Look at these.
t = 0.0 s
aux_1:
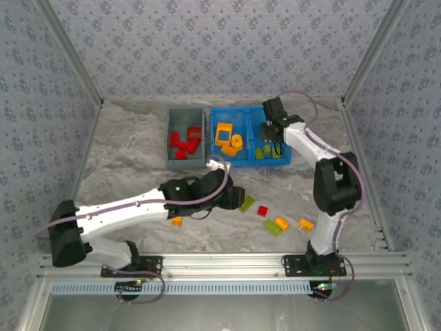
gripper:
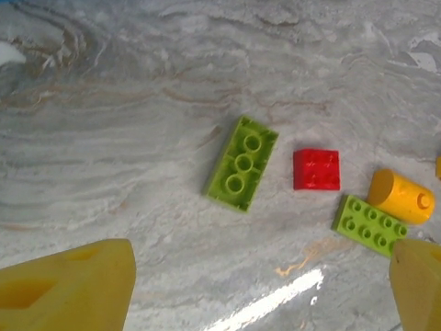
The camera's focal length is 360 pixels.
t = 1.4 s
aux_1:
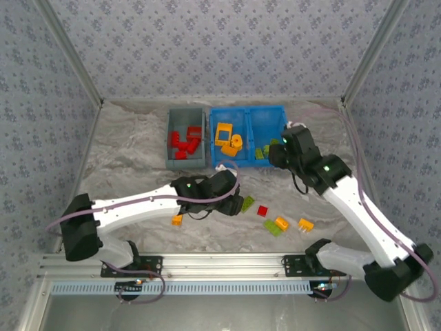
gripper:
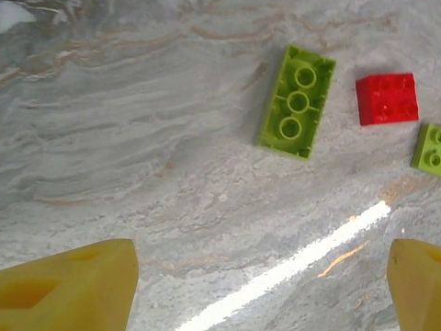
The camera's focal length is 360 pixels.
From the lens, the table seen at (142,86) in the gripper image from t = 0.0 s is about 0.264 m away.
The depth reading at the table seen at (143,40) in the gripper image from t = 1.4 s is 0.222 m.
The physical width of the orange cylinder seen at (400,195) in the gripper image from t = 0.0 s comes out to 0.032 m.
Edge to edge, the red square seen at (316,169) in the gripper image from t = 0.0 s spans 0.036 m.
